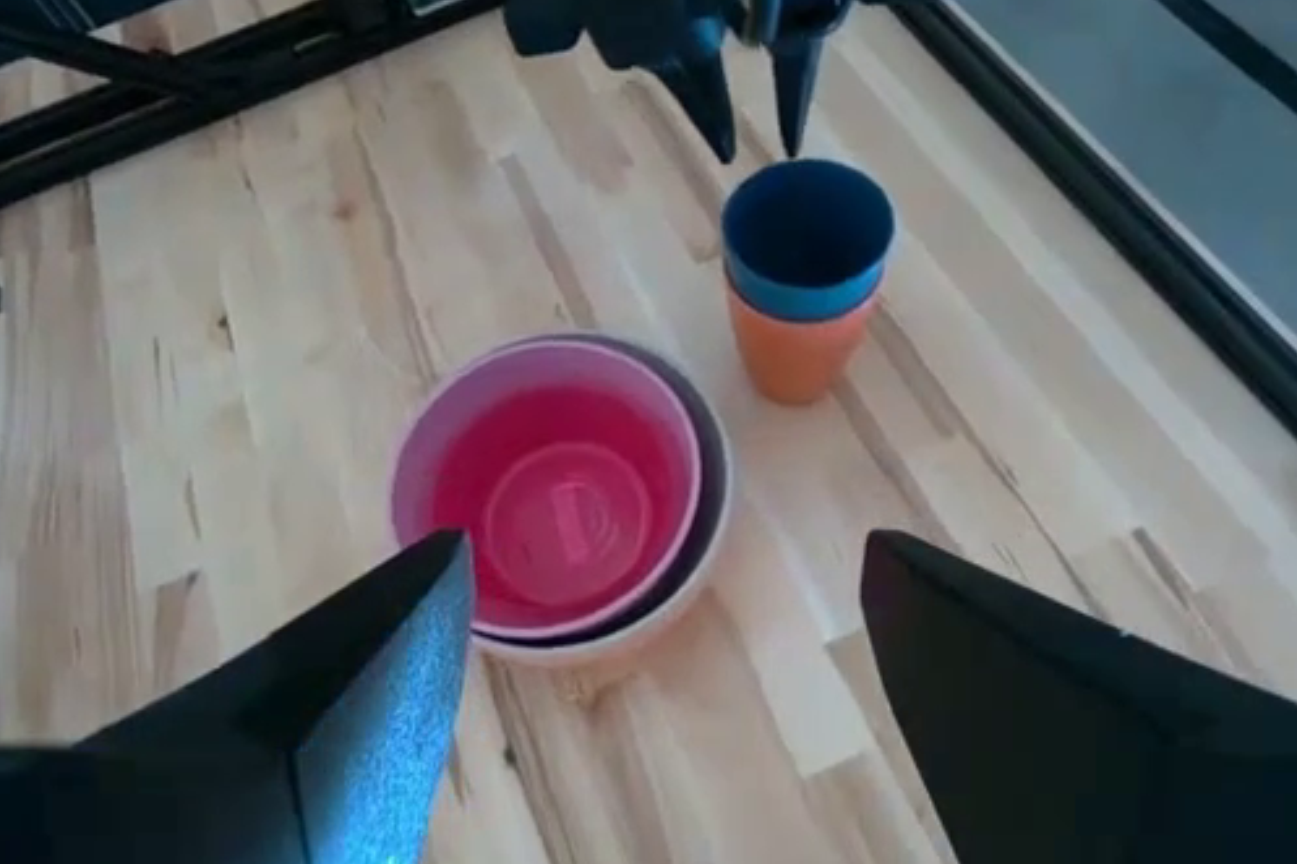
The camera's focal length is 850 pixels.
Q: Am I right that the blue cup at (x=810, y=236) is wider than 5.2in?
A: No
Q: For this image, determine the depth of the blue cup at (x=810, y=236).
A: Approx. 43.1cm
